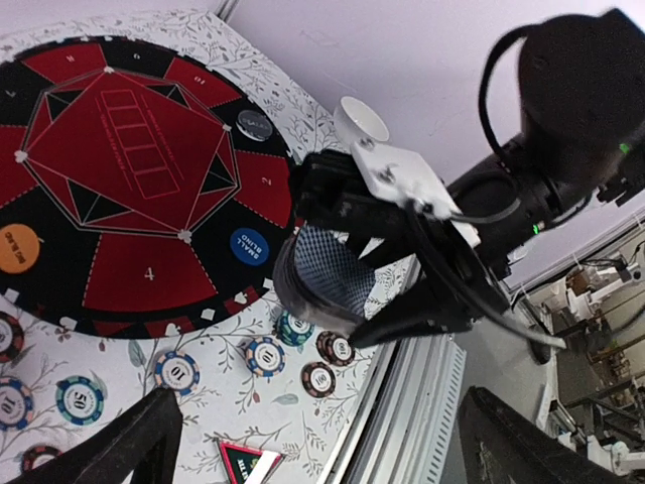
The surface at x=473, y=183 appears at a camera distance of 6.9 inches.
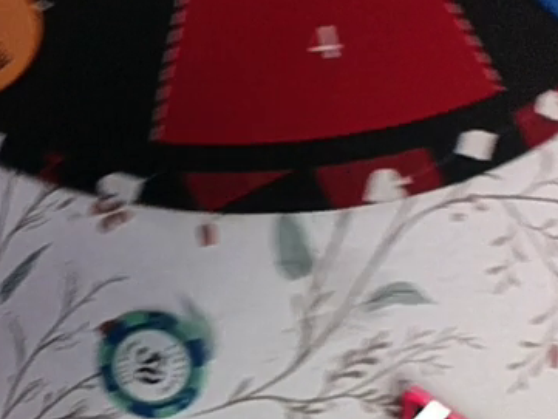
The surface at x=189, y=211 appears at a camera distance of 7.2 inches.
